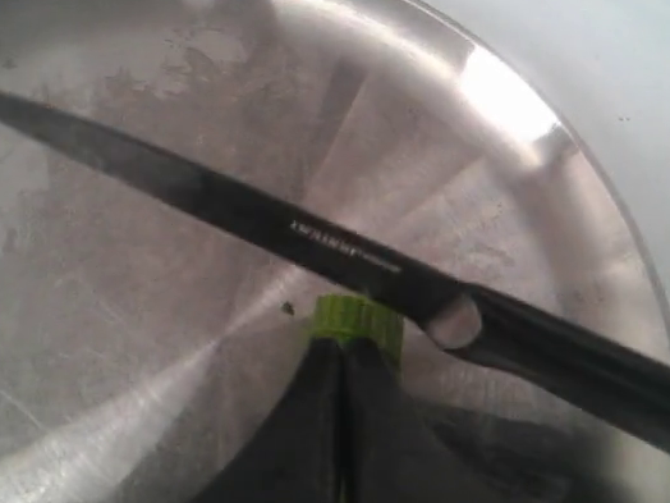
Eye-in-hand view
> Is pixel (549,113) more remote from the camera than pixel (278,444)?
A) Yes B) No
A)
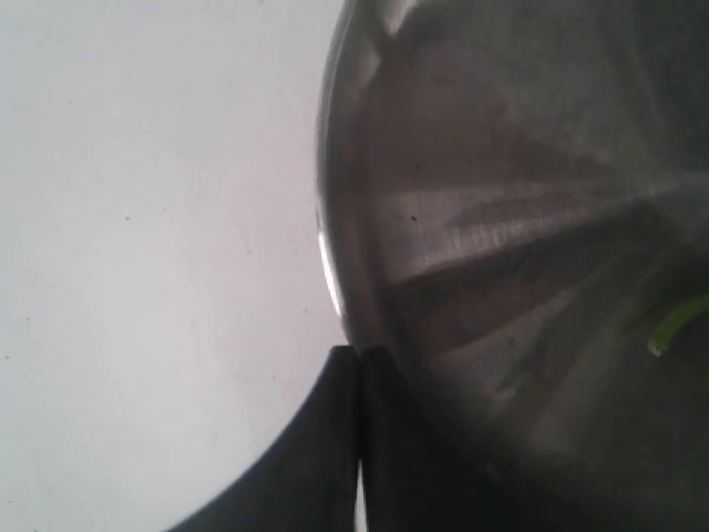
> Is pixel (212,446) more remote from the camera than pixel (425,463)?
A) Yes B) No
A)
